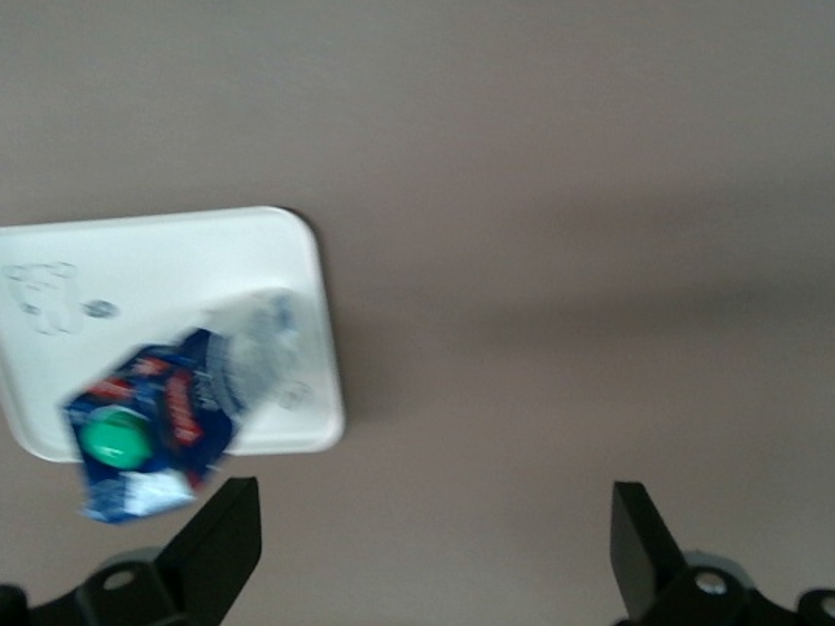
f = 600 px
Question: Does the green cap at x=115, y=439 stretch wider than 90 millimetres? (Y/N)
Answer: N

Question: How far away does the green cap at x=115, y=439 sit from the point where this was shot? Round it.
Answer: 13 inches

